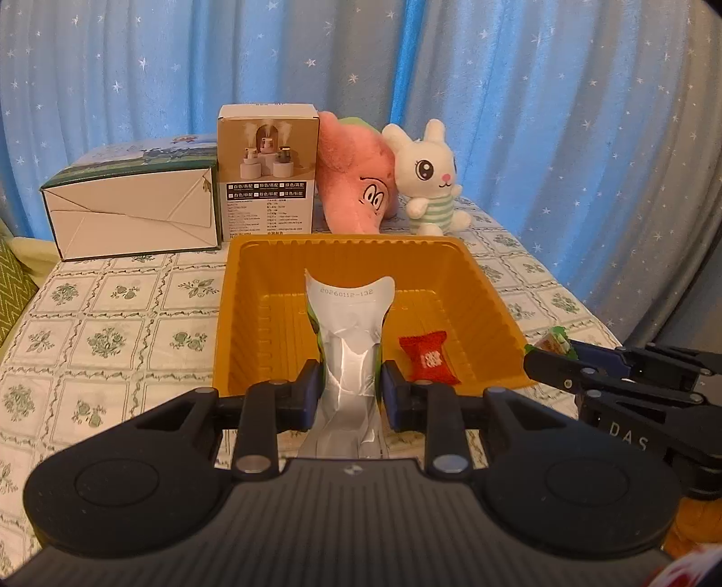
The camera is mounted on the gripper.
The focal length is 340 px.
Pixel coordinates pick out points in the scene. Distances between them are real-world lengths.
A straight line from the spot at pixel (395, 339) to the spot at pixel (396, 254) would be 3.9 inches long.
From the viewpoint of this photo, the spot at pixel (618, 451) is 2.0 inches away.
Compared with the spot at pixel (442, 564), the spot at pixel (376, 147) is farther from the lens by 17.2 inches.
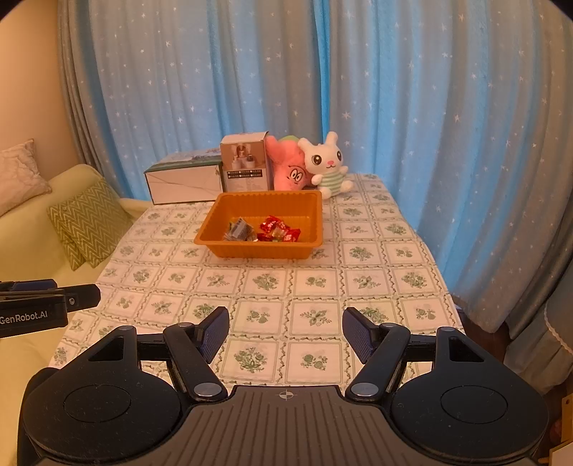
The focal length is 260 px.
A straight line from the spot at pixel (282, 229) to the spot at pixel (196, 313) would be 11.1 inches long.
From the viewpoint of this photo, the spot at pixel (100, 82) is 39.4 inches away.
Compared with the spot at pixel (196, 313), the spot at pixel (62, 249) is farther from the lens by 24.7 inches.
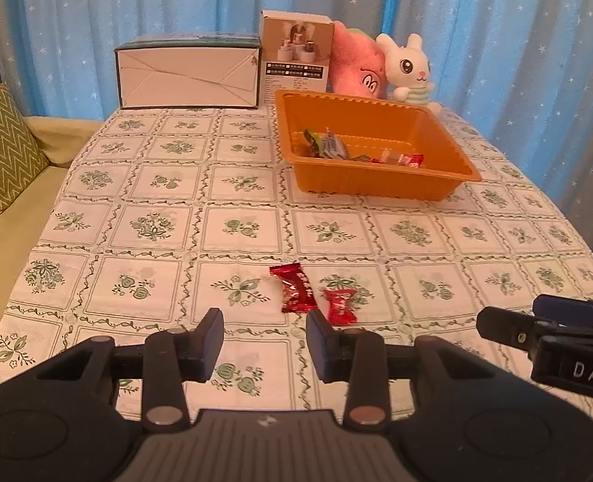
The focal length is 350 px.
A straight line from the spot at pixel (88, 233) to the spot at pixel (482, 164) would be 25.7 inches long.
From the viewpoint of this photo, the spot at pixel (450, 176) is 16.0 inches away.
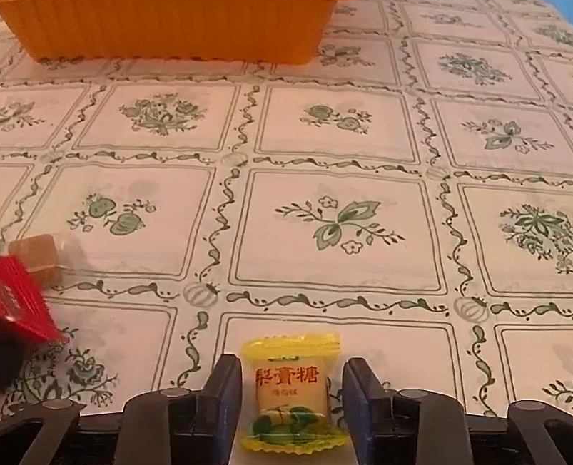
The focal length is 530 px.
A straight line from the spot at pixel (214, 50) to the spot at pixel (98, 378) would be 9.5 inches long.
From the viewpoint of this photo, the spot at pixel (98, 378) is 6.7 inches away.
